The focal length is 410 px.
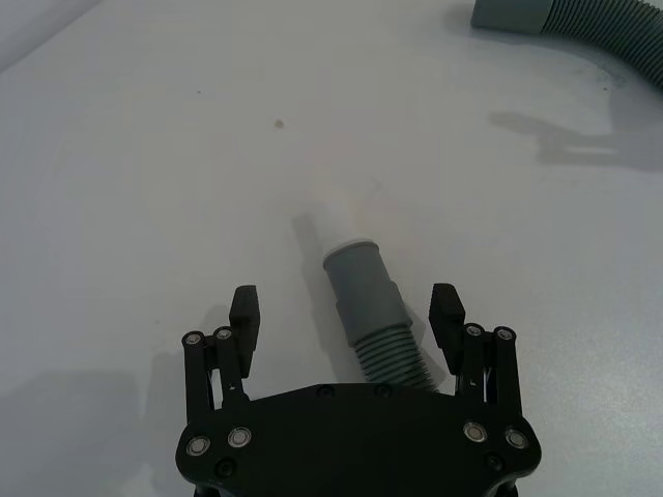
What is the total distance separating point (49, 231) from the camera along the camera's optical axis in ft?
0.67

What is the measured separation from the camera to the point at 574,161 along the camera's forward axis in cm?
20.6

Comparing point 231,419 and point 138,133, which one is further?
point 138,133

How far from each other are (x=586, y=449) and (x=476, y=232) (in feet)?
0.33

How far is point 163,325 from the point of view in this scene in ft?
0.62

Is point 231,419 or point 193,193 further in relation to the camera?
point 193,193

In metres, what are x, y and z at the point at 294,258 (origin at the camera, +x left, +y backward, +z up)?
(0.017, -0.197, -0.004)

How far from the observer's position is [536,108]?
0.720 feet

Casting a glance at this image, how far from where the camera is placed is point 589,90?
0.730ft

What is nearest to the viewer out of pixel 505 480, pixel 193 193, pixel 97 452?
pixel 505 480

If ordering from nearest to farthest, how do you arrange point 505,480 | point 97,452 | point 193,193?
1. point 505,480
2. point 97,452
3. point 193,193

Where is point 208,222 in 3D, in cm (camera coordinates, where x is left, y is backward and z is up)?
(6.2, -20.7, 1.4)

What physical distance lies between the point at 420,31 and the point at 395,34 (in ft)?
0.05

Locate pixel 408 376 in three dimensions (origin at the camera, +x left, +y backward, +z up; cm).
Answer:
(-2.9, -15.1, -4.7)

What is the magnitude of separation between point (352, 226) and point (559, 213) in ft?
0.33

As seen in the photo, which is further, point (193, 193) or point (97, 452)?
point (193, 193)

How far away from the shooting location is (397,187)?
0.21 meters

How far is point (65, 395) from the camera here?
0.574 ft

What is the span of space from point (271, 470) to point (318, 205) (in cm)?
13.7

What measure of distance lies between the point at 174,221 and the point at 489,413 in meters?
0.17

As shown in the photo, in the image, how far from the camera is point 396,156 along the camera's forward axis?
215 millimetres

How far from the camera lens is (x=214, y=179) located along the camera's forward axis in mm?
216

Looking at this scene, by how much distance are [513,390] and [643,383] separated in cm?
8.9
